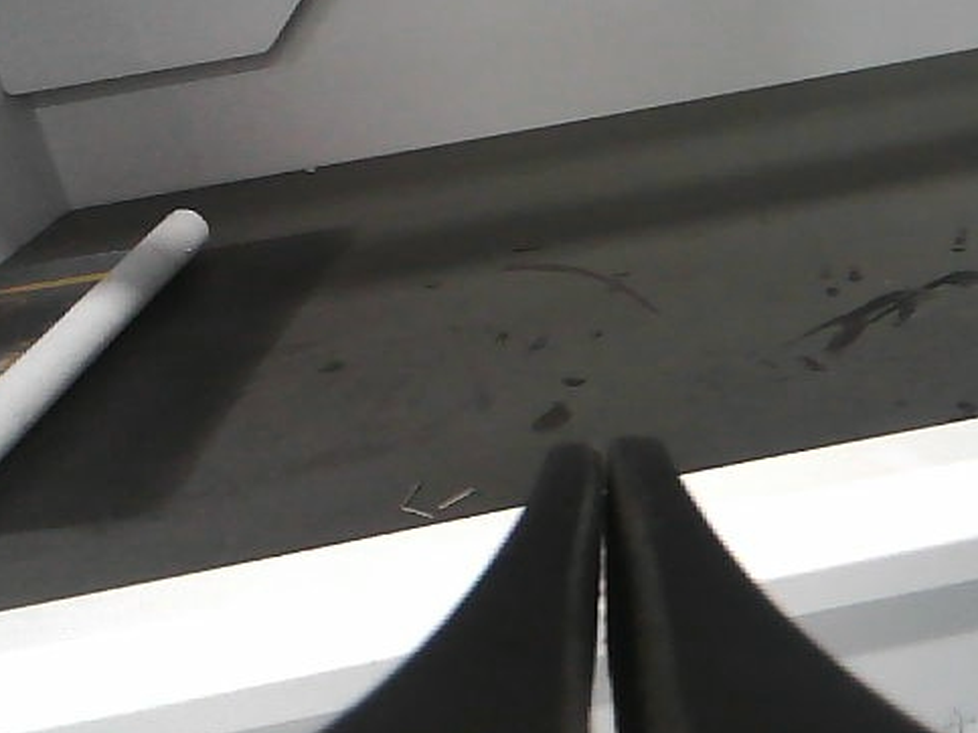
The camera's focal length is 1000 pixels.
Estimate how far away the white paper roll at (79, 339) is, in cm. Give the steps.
Actual span ≈ 3.2 cm
Endpoints: (58, 320), (96, 356)
Span in the image = √((96 - 58)² + (356 - 320)²) = 52 px
Depth = focal length × actual span / span in the image = 1000 × 3.2 / 52 = 61.5 cm
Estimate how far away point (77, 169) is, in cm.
105.2
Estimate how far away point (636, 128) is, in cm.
102.3
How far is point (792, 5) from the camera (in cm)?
106.9
